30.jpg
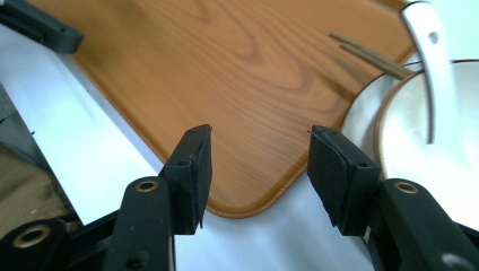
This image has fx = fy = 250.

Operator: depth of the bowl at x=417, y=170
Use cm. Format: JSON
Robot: {"estimate_cm": 11.8}
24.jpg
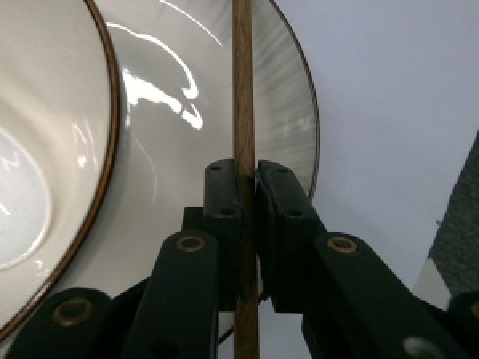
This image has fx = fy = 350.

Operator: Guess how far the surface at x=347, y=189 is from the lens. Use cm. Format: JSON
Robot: {"estimate_cm": 15.7}
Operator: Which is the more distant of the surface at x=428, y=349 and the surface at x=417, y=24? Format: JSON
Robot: {"estimate": "surface at x=417, y=24"}
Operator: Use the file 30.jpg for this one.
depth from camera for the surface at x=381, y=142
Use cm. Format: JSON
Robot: {"estimate_cm": 10.5}
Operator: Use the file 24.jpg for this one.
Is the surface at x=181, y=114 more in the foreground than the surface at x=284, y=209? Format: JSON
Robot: {"estimate": false}
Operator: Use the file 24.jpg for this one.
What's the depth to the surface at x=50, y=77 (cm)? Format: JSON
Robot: {"estimate_cm": 11.7}
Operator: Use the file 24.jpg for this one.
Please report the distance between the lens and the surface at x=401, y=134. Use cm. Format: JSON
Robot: {"estimate_cm": 16.5}
